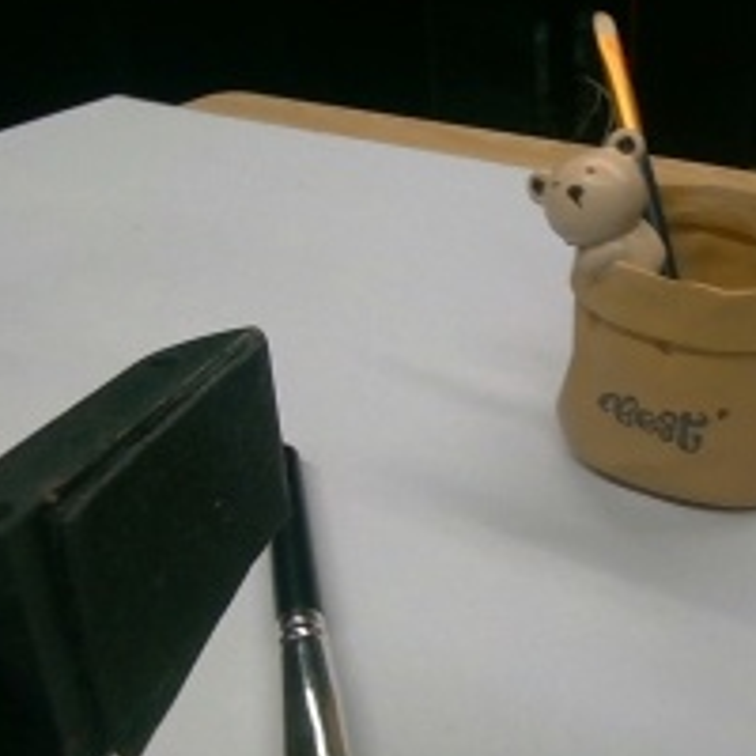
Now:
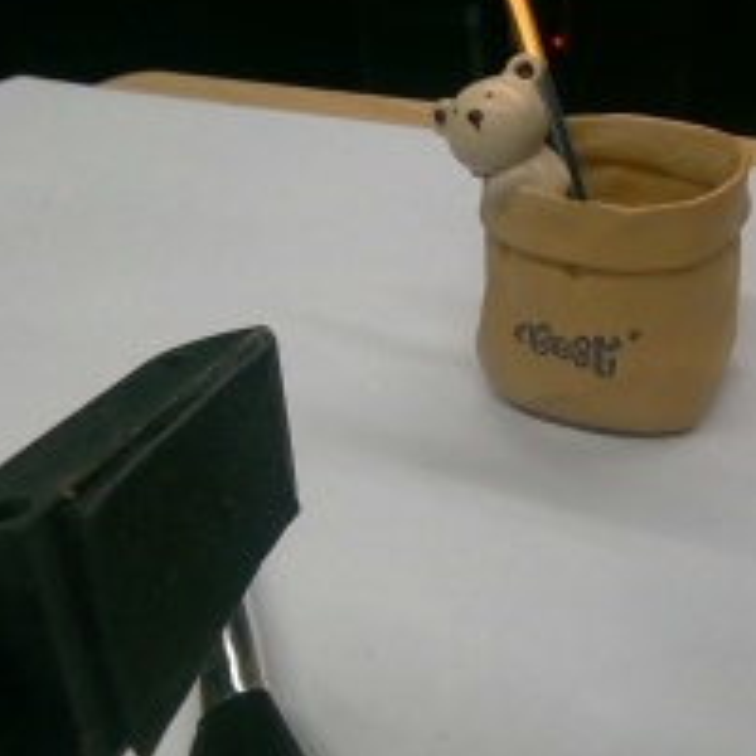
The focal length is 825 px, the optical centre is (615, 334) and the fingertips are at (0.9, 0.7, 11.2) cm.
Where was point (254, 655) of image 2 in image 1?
[338, 730]
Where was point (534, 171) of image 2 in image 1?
[630, 246]
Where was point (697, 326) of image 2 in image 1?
out of view
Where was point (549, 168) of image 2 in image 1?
[645, 242]
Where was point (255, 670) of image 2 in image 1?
[339, 745]
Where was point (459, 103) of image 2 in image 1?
[559, 176]
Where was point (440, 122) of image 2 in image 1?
[537, 189]
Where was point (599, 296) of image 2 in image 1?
[688, 374]
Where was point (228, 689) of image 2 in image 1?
out of view
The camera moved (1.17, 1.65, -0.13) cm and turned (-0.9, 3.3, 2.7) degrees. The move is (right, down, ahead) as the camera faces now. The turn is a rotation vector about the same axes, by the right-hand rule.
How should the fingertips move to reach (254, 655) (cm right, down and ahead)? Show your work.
Match in image 1: (338, 730)
Lens distortion: small
Without the rotation = (338, 730) rotated by (0.9, -3.3, -2.7) degrees = (305, 736)
Shift in y = 736 - 655 = 81 px
Pixels from centre = 736 - 334 = 402 px
Depth = (focal length × move down - pixels from centre × move ahead) / shift = (825 × 1.65 - 402 × (-0.13)) / 81 = (1361.25 - (-52.26)) / 81 = 1413.51 / 81 = 17.5 cm
Right of the camera ≈ -7.7 cm
Down from the camera ≈ 6.9 cm
Offset = (right, down, depth) - fingertips = (-7.7, 6.9, 17.5) - (0.9, 0.7, 11.2) = (-8.6, 6.2, 6.3) cm
Between the fingers? no
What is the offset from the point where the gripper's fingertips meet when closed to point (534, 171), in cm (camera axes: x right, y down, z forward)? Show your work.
Match in image 1: (630, 246)
Lens distortion: small
Without the rotation = (630, 246) rotated by (0.9, -3.3, -2.7) degrees = (578, 233)
Shift in y = 233 - 171 = 62 px
Pixels from centre = 233 - 334 = -101 px
Depth = (focal length × move down - pixels from centre × move ahead) / shift = (825 × 1.65 - (-101) × (-0.13)) / 62 = (1361.25 - 13.13) / 62 = 1348.12 / 62 = 21.7 cm
Right of the camera = (x - centre x) × depth / focal length = (534 - 615) × 21.7 / 825 = -2.1 cm
Down from the camera = (y - centre y) × depth / focal length = (171 - 334) × 21.7 / 825 = -4.3 cm
Offset = (right, down, depth) - fingertips = (-2.1, -4.3, 21.7) - (0.9, 0.7, 11.2) = (-3.0, -5.0, 10.5) cm
Between the fingers? no
